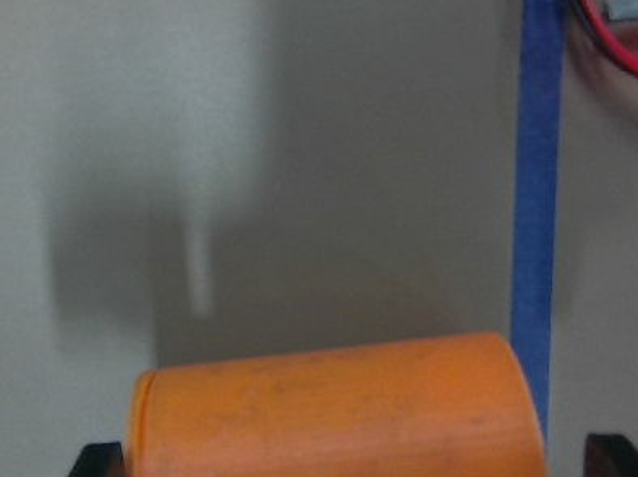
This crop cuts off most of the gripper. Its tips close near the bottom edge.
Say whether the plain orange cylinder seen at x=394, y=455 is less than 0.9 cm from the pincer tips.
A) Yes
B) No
B

